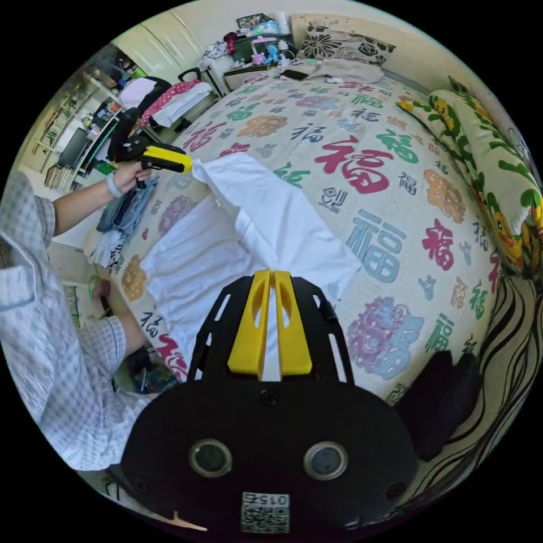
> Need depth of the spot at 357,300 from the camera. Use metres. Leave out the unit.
0.272
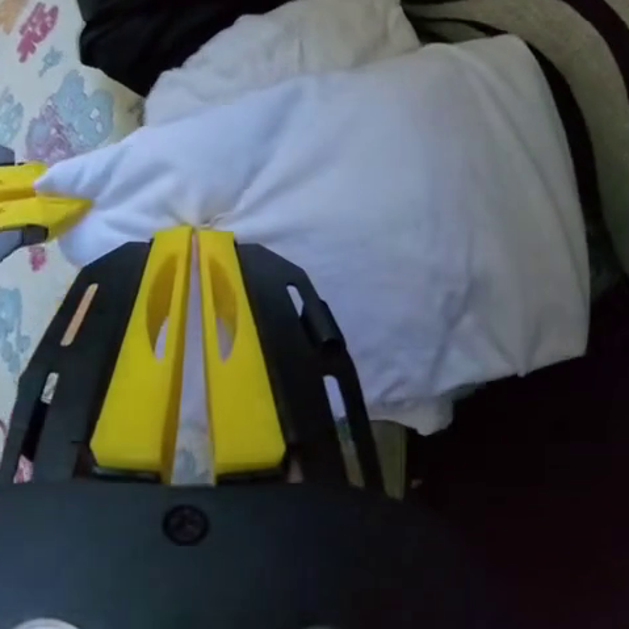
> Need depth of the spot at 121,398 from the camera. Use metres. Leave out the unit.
0.064
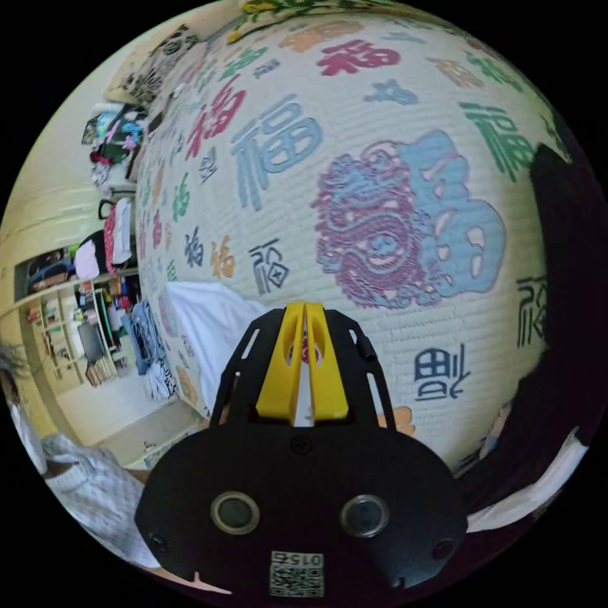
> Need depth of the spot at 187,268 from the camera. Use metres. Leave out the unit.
0.307
